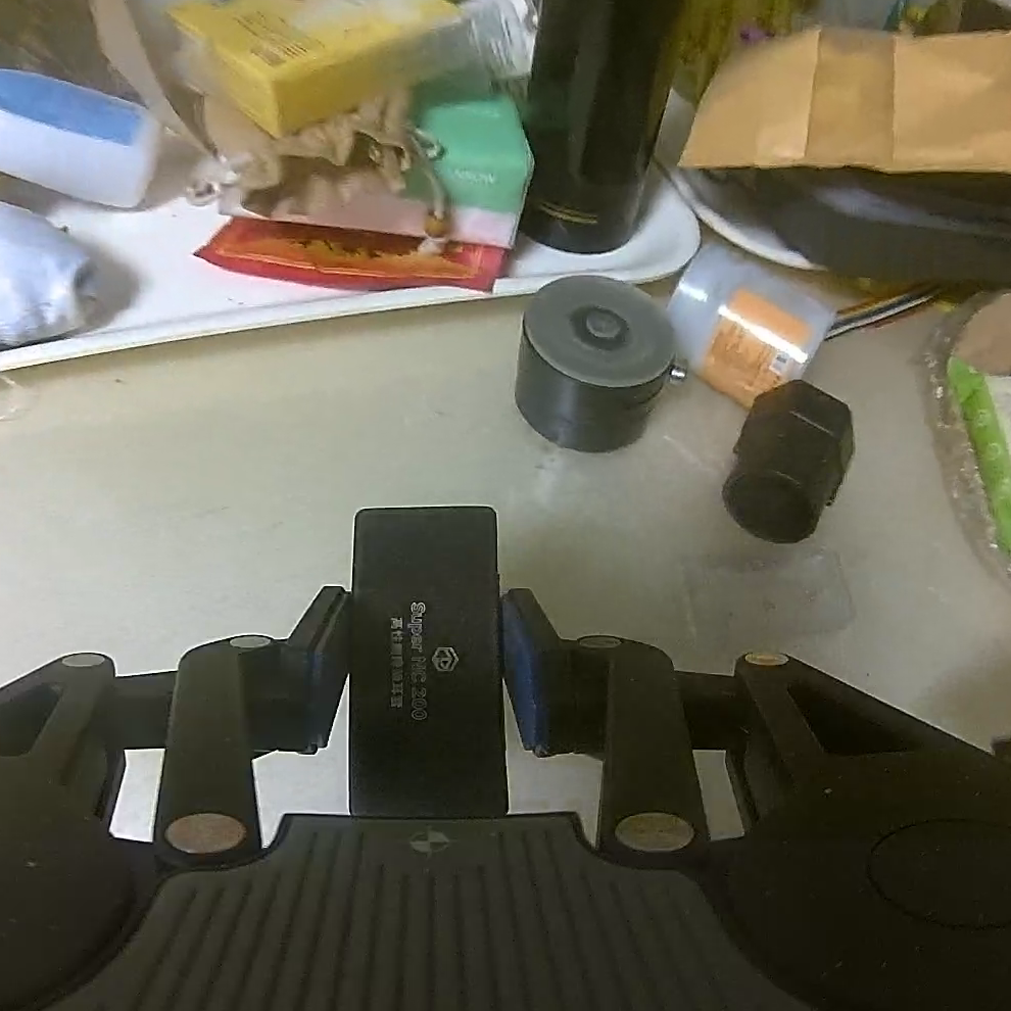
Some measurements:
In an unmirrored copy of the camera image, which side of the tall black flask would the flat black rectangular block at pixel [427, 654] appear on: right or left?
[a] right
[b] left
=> b
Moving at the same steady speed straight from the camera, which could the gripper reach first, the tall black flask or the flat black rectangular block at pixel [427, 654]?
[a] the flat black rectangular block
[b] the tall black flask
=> a
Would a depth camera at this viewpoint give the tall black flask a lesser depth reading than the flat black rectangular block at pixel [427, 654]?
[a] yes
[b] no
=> b
